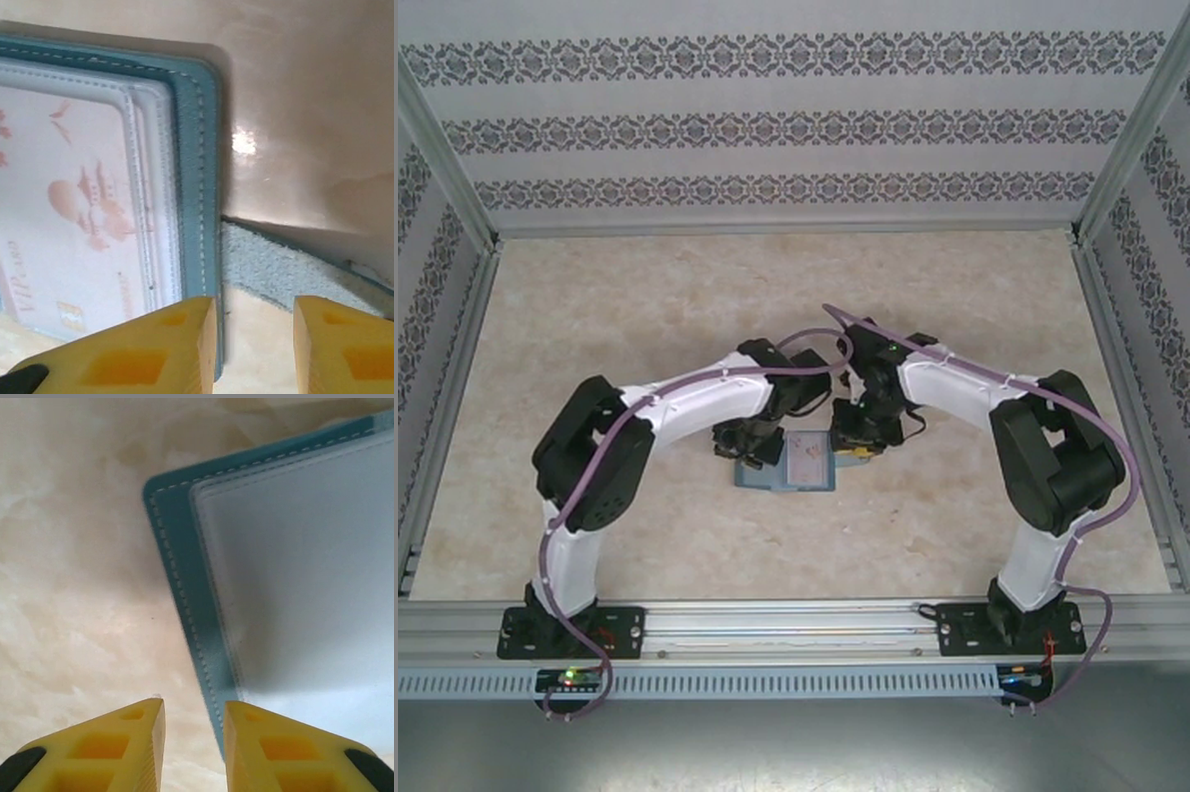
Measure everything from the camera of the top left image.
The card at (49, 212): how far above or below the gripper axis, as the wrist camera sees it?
6 mm up
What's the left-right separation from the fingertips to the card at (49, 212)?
54 mm to the left
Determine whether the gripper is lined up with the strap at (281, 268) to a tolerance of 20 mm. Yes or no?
yes
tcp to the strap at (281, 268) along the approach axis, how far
around 19 mm
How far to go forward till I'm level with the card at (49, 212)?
around 30 mm
